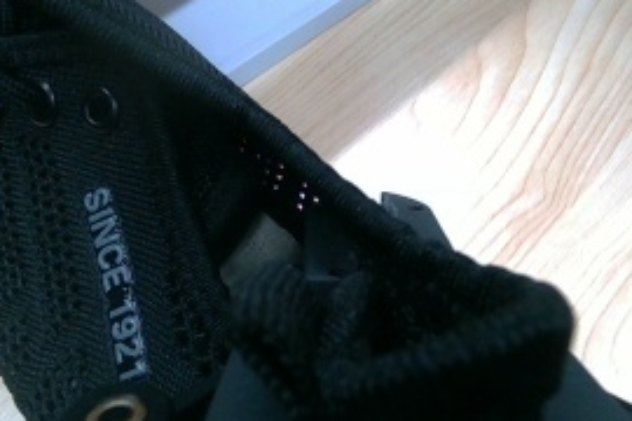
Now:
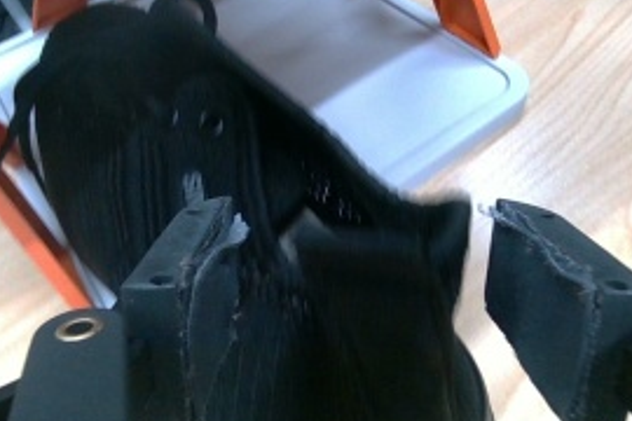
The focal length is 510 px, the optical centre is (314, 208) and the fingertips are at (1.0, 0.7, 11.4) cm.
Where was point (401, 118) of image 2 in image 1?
out of view
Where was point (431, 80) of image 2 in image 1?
out of view
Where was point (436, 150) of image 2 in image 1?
[318, 10]
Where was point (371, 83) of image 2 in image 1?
out of view
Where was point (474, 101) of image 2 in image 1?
out of view
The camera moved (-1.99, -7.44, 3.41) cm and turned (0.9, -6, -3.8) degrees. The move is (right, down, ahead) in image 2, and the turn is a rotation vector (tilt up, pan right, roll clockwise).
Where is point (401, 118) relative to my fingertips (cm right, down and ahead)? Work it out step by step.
Match in image 1: out of view, so can't triangulate
Estimated depth ≈ 25.5 cm
Right of the camera = (x - centre x) · depth / focal length = (401 - 314) · 25.5 / 510 = 4.3 cm
Down from the camera = (y - centre y) · depth / focal length = (118 - 208) · 25.5 / 510 = -4.5 cm
Offset = (right, down, depth) - fingertips = (4.3, -4.5, 25.5) - (1.0, 0.7, 11.4) = (3.3, -5.2, 14.1) cm
Would the fingertips close on that exact spot? no
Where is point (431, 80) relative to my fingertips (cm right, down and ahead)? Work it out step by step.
Match in image 1: out of view, so can't triangulate
Estimated depth ≈ 26.7 cm
Right of the camera = (x - centre x) · depth / focal length = (431 - 314) · 26.7 / 510 = 6.1 cm
Down from the camera = (y - centre y) · depth / focal length = (80 - 208) · 26.7 / 510 = -6.7 cm
Offset = (right, down, depth) - fingertips = (6.1, -6.7, 26.7) - (1.0, 0.7, 11.4) = (5.1, -7.4, 15.3) cm
Would the fingertips close on that exact spot? no
